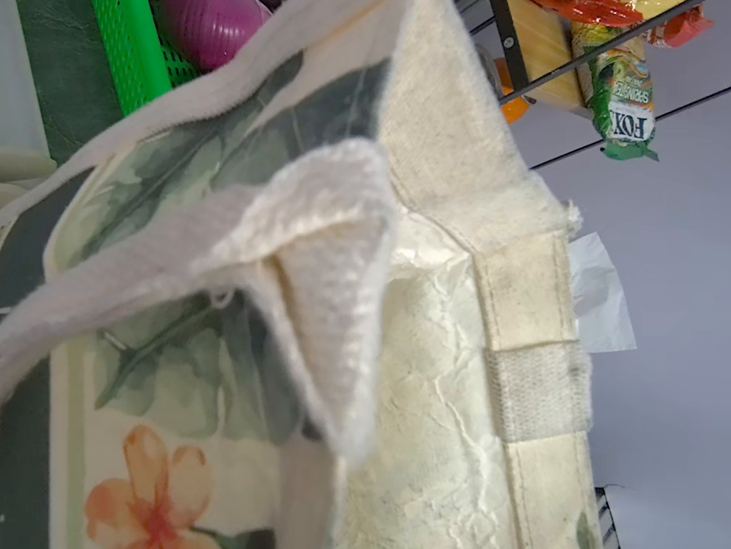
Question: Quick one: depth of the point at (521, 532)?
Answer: About 21.5 cm from the camera.

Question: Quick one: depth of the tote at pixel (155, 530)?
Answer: About 9.7 cm from the camera.

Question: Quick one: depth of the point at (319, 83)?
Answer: About 8.0 cm from the camera.

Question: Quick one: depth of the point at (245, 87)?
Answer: About 9.9 cm from the camera.

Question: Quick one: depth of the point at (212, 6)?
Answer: About 32.9 cm from the camera.

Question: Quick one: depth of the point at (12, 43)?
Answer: About 27.1 cm from the camera.

